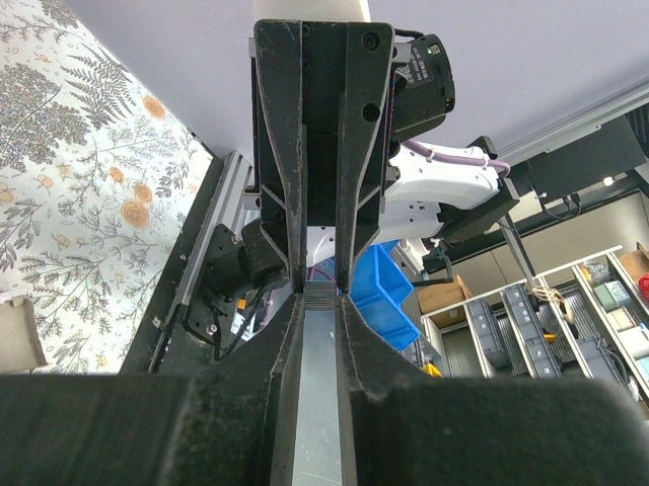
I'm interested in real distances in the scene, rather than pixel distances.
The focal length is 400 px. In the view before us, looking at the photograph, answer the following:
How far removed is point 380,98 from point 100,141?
0.46m

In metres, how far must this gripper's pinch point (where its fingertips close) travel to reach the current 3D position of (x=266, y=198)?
0.08

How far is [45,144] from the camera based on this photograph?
1.412 ft

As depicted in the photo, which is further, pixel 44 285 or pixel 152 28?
pixel 152 28

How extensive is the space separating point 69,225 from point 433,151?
15.39 inches

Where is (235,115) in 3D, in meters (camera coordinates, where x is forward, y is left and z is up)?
(0.733, 0.170, 0.246)

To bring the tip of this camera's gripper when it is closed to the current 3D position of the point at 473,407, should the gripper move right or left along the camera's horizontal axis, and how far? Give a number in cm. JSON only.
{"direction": "right", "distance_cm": 1.6}

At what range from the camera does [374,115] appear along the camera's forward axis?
175mm

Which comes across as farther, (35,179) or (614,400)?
(35,179)

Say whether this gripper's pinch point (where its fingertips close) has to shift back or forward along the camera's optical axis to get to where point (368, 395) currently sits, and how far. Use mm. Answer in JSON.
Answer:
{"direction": "back", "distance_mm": 106}

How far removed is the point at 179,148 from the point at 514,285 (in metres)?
4.34

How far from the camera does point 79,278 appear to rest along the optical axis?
0.40 metres

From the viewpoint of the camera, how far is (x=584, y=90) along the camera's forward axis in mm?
702

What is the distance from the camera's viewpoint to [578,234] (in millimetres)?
4234

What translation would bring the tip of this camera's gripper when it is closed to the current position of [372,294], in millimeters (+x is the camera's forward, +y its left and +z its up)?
(686, -100, -79)

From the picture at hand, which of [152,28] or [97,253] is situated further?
[152,28]

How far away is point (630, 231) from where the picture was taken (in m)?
3.95

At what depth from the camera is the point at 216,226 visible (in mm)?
617

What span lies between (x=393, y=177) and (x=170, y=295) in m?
0.33

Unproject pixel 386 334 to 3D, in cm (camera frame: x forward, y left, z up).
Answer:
(93.2, -14.1, -20.5)

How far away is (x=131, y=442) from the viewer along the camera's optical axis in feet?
0.10

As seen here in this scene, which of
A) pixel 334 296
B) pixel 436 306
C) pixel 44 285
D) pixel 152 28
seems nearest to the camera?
pixel 334 296

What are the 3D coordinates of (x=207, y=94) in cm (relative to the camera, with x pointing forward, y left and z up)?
(70.0, 21.3, 27.4)

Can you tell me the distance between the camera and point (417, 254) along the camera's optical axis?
1.54m

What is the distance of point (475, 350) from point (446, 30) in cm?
402.1

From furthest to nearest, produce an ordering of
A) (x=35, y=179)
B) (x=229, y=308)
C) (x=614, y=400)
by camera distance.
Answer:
(x=229, y=308)
(x=35, y=179)
(x=614, y=400)

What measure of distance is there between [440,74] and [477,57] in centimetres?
47.0
